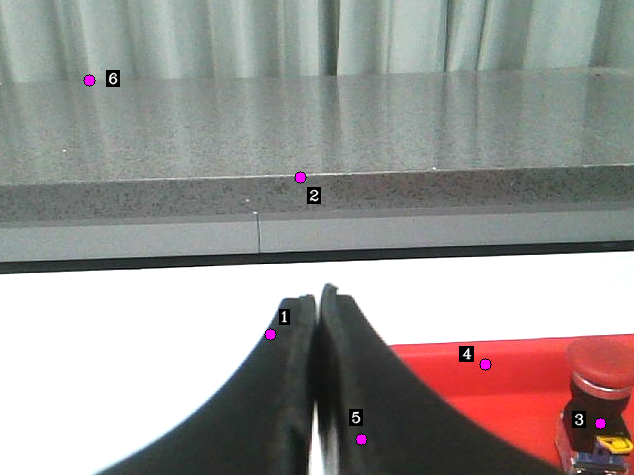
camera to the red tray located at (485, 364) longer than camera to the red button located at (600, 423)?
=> Yep
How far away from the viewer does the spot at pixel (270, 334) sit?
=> 10.4 centimeters
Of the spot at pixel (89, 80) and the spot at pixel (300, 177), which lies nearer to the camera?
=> The spot at pixel (300, 177)
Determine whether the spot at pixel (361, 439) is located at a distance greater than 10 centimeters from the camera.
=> Nope
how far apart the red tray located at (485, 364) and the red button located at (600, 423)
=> 9.4 centimeters
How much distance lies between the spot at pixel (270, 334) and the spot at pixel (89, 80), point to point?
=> 111.6 centimeters
